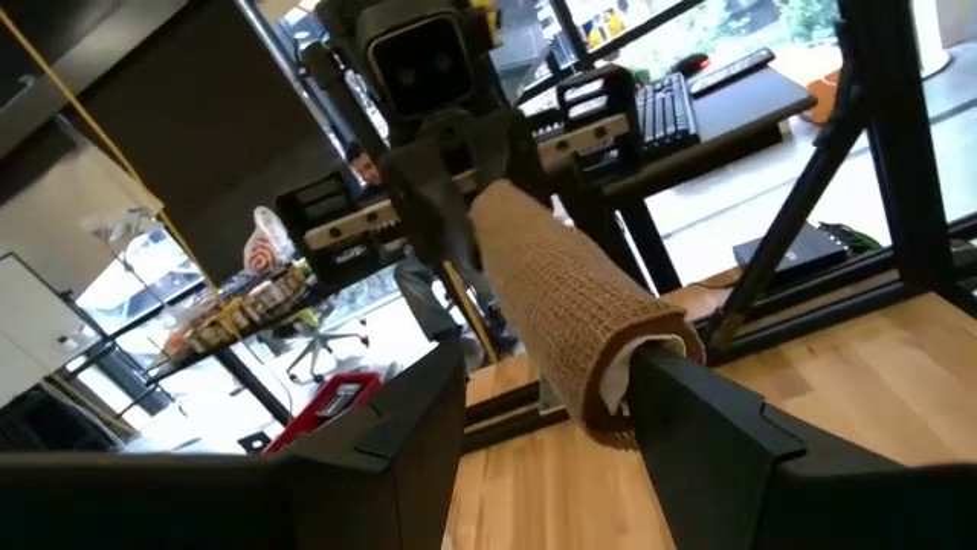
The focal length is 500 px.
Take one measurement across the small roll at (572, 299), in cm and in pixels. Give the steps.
Physical size ≈ 3.2 cm
Endpoints: (530, 355), (606, 257)
Size in pixels = √((606 - 530)² + (355 - 257)²) = 124 px
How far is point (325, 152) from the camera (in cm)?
321.3
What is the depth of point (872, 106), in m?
0.424
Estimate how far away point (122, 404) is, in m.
4.098
